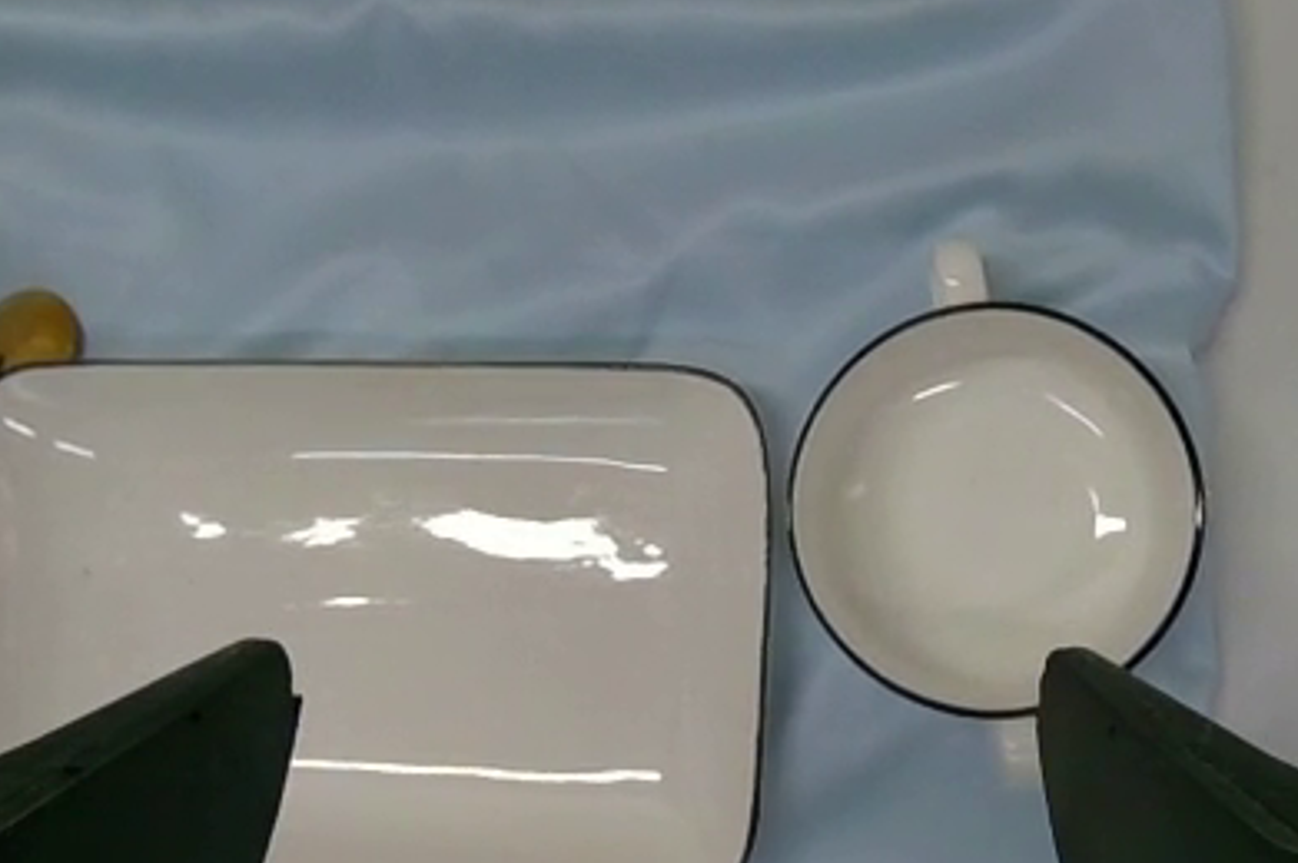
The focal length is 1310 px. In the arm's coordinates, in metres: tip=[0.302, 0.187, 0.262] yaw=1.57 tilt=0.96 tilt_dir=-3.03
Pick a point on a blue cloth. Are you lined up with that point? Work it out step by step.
Blue cloth: pixel (685, 167)
Going straight down, the gripper lands at: (825, 640)
Gap right in the picture ≈ -0.042 m
Gap up in the picture ≈ 0.141 m
Picture right, in the arm's axes = (cos(yaw), sin(yaw)) = (cos(1.57), sin(1.57)) = (0.001, 1.000)
Picture up, in the arm's axes = (-sin(yaw), cos(yaw)) = (-1.000, 0.001)
Move = gap right × picture right + gap up × picture up = -0.042 × (0.001, 1.000) + 0.141 × (-1.000, 0.001) = (-0.141, -0.042) m
New position = tip + move = (0.302, 0.187) + (-0.141, -0.042) = (0.161, 0.145) m
Distance to move = √((-0.141)² + (-0.042)²) = 0.147 m
Lined up (within 0.02 m)? 0.147 ≥ 0.02, so no
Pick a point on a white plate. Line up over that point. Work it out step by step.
White plate: pixel (506, 565)
Going straight down, the gripper lands at: (825, 640)
Gap right in the picture ≈ -0.094 m
Gap up in the picture ≈ 0.021 m
Picture right, in the arm's axes = (cos(yaw), sin(yaw)) = (cos(1.57), sin(1.57)) = (0.001, 1.000)
Picture up, in the arm's axes = (-sin(yaw), cos(yaw)) = (-1.000, 0.001)
Move = gap right × picture right + gap up × picture up = -0.094 × (0.001, 1.000) + 0.021 × (-1.000, 0.001) = (-0.021, -0.094) m
New position = tip + move = (0.302, 0.187) + (-0.021, -0.094) = (0.281, 0.093) m
Distance to move = √((-0.021)² + (-0.094)²) = 0.096 m
Already lined up (within 0.02 m)? 0.096 ≥ 0.02, so no
